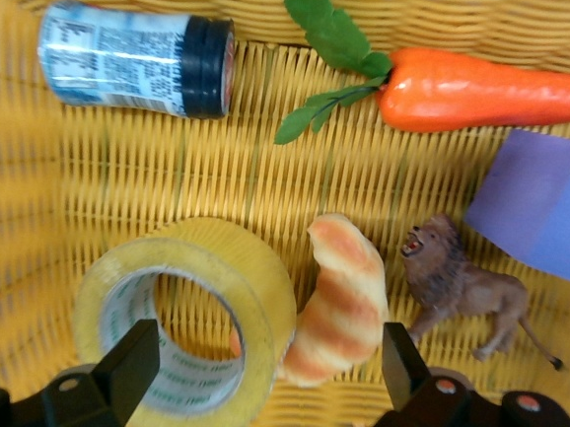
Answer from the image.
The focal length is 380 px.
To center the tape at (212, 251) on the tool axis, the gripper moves 1.2 inches to the left and 1.1 inches up.
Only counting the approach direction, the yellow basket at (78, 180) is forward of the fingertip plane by 3.0 inches.
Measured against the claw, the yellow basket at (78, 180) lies left.
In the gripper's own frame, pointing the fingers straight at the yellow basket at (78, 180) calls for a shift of 4.8 inches to the left and 2.3 inches up.
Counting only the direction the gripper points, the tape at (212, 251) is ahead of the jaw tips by 0.9 inches.
